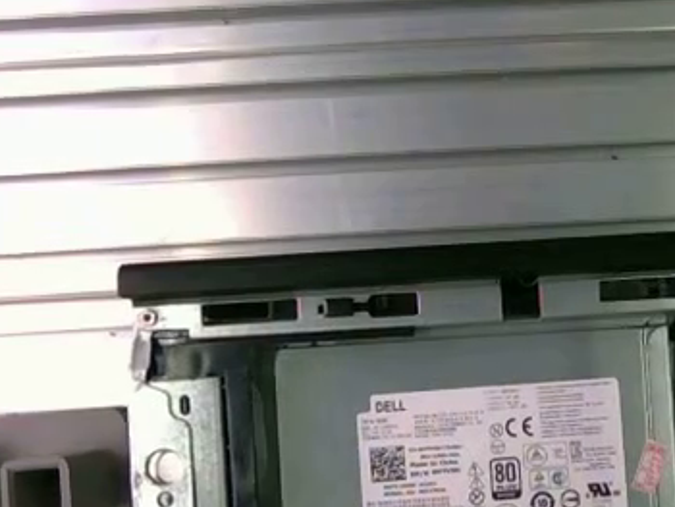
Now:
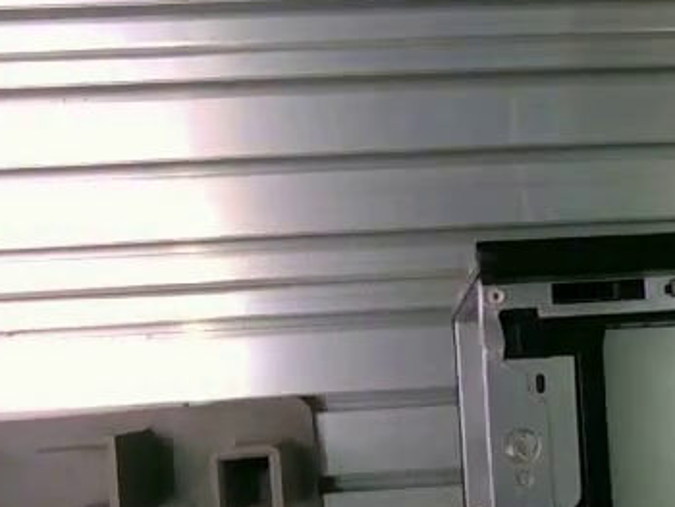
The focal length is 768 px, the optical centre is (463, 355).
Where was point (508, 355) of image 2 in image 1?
[152, 377]
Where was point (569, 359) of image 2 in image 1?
[215, 380]
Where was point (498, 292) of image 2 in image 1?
[149, 313]
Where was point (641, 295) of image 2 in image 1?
[294, 316]
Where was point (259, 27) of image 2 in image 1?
[77, 42]
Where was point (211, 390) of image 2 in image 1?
[28, 401]
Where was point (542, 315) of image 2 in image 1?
[194, 336]
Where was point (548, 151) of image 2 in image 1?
[364, 160]
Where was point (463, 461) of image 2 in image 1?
hidden
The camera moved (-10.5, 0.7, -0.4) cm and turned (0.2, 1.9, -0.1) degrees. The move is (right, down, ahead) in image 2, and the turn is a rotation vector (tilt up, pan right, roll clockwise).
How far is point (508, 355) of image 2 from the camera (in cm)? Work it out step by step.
In image 1: (152, 377)
Lens distortion: small
Without the rotation = (152, 377) rotated by (-0.2, -1.9, 0.1) degrees = (122, 379)
Shift in x = 122 - 508 = -386 px
Pixels from centre = 122 - 463 = -341 px
Depth = (focal length * move right - pixels from centre * move ahead) / shift = (768 * (-10.5) - (-341) * (-0.4)) / (-386) = (-8064 - 136.4) / (-386) = -8200.4 / (-386) = 21.2 cm
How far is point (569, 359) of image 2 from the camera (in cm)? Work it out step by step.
In image 1: (215, 380)
Lens distortion: small
Without the rotation = (215, 380) rotated by (-0.2, -1.9, 0.1) degrees = (186, 383)
Shift in x = 186 - 569 = -383 px
Pixels from centre = 186 - 463 = -277 px
Depth = (focal length * move right - pixels from centre * move ahead) / shift = (768 * (-10.5) - (-277) * (-0.4)) / (-383) = (-8064 - 110.8) / (-383) = -8174.8 / (-383) = 21.3 cm
